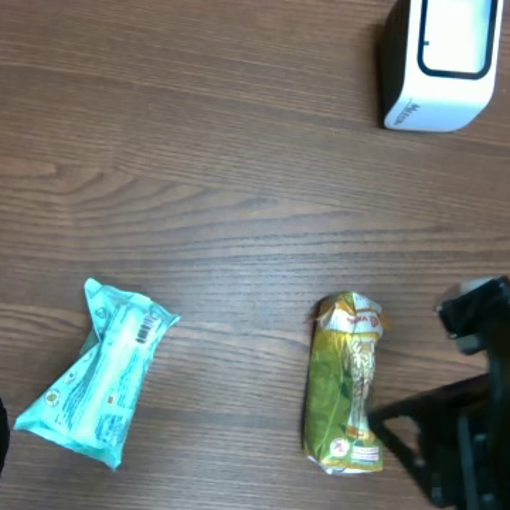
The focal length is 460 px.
1. The teal packet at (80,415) sideways from the fingers: how far, in inches? Digits only. Use signs: + is right.
-5
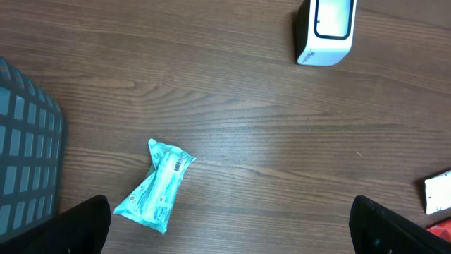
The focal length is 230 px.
2. The teal packet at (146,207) sideways from the fingers: how far, in inches? Digits only. Count right as positive.
-5
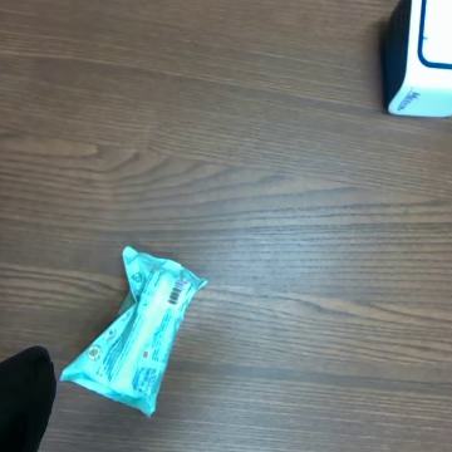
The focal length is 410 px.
3. The teal packet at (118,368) sideways from the fingers: how far, in inches? Digits only. Positive means right.
-5
